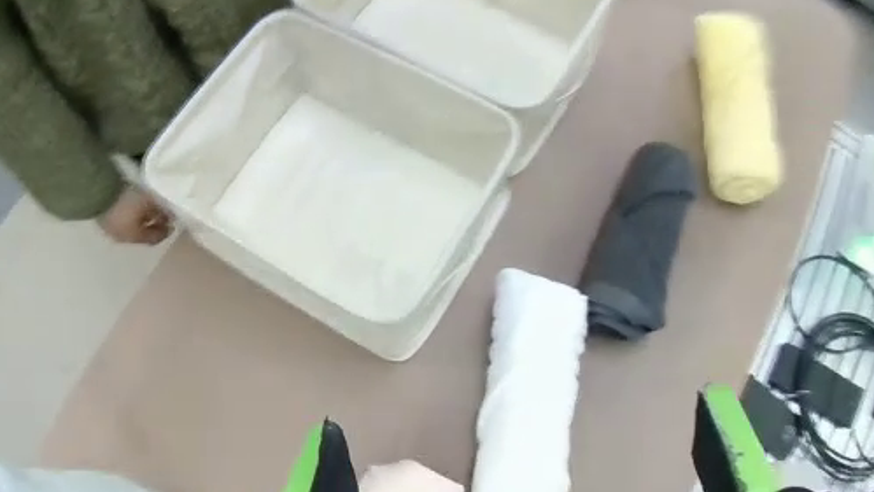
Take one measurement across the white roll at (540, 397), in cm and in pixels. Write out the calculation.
Real size ~ 7.9 cm
Opposite edges: (486, 392), (574, 401)
Size in the image = sqrt((574 - 486)**2 + (401 - 392)**2) = 88 px
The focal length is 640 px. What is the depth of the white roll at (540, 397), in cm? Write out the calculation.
Depth = focal length * real size / size in the image = 640 * 7.9 / 88 = 57.5 cm
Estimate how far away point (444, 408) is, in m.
0.593
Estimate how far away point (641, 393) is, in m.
0.602
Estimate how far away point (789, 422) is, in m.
0.718
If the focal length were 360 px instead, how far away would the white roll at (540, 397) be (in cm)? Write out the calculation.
Depth = focal length * real size / size in the image = 360 * 7.9 / 88 = 32.3 cm
